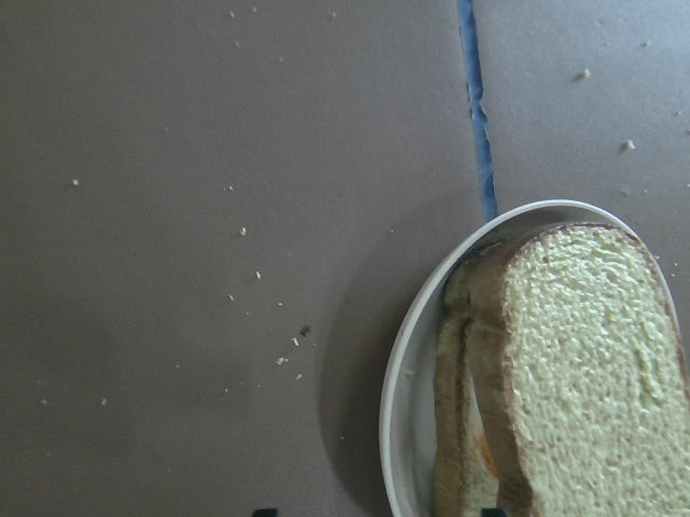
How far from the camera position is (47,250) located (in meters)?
0.176

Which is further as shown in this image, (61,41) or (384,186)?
(384,186)

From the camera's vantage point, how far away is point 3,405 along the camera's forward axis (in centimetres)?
17.2

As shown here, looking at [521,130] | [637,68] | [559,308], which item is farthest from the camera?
[637,68]

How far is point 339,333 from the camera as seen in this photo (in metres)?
0.226

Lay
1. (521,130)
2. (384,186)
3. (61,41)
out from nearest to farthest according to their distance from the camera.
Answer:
1. (61,41)
2. (384,186)
3. (521,130)

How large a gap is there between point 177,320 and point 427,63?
6.47 inches

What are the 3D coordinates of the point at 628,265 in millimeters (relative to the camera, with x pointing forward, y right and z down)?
(230, 130, 2)

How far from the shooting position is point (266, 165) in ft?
0.685

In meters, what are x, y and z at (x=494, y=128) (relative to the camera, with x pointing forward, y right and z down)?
(0.260, 0.077, -0.069)

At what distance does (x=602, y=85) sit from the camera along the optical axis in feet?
0.964

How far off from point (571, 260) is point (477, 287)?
0.044 metres

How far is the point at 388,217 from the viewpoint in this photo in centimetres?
23.5

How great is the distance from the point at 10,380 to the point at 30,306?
26 millimetres

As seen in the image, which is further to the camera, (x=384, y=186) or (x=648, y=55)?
(x=648, y=55)

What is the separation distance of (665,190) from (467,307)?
0.197 meters

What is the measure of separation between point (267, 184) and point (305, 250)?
0.032 meters

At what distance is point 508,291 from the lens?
20.0 cm

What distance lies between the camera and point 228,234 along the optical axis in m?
0.203

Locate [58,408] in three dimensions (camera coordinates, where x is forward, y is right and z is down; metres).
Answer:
(0.180, -0.103, 0.053)

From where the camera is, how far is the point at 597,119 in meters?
0.294

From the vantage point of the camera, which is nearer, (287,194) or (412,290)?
(287,194)

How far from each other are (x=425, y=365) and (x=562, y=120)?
0.160m
